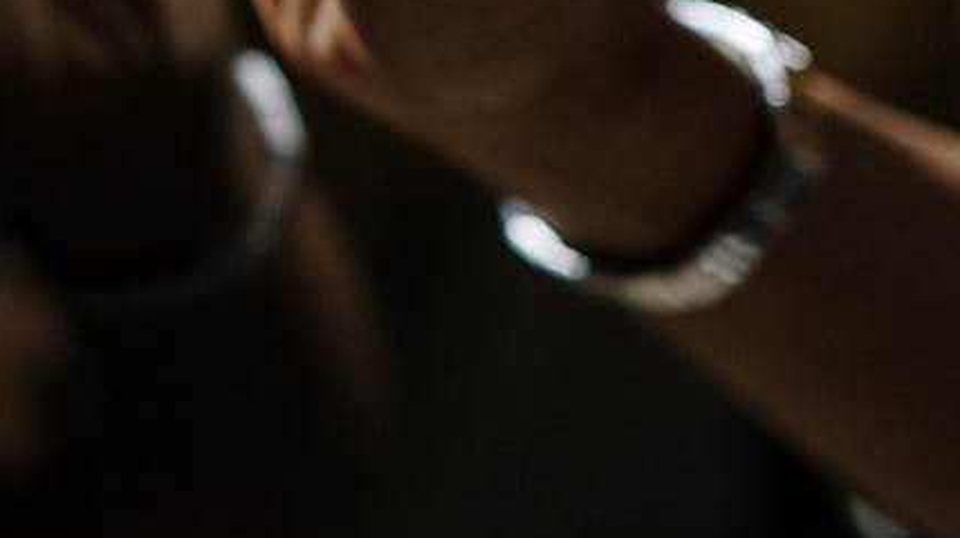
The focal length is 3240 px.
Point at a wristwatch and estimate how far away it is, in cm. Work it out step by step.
Pixel: (743, 211)
Endpoints: (611, 297), (813, 57)
Apparent size = √((813 − 611)² + (297 − 57)²) = 314 px
Real size ≈ 5.4 cm
Distance from the camera = focal length × real size ÷ apparent size = 3240 × 5.4 ÷ 314 = 55.7 cm
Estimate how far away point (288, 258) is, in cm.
55.6
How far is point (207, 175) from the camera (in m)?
0.536
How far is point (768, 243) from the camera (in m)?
0.557
